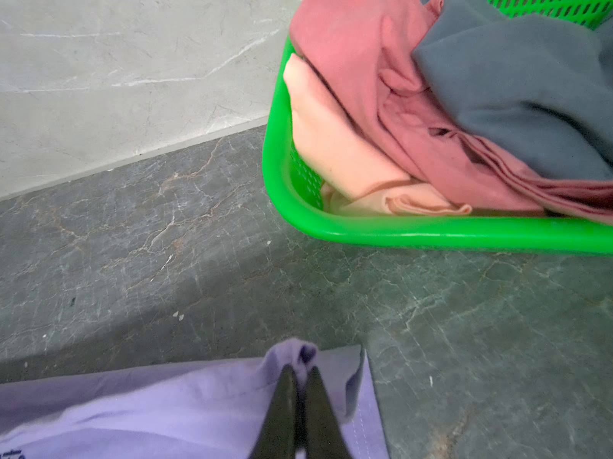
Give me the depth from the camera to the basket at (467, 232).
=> About 13.4 cm.
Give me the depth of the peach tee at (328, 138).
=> About 18.2 cm.
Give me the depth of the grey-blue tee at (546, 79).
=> About 15.4 cm.
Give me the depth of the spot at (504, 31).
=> About 15.8 cm.
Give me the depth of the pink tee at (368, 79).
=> About 15.9 cm.
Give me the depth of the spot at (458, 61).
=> About 16.1 cm.
